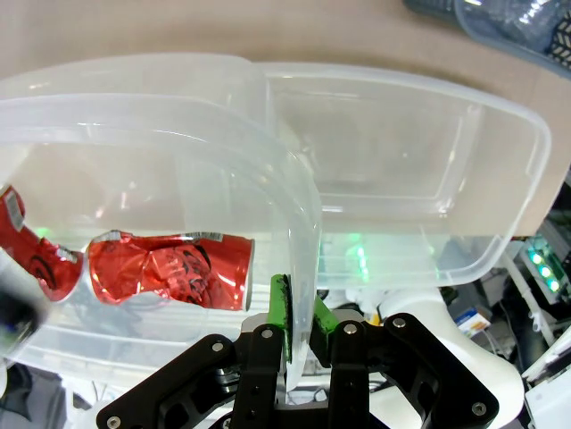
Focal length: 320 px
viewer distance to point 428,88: 19.8 centimeters
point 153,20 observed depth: 24.1 centimeters
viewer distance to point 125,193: 33.1 centimeters
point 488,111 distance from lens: 30.3 centimeters
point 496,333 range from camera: 174.9 centimeters
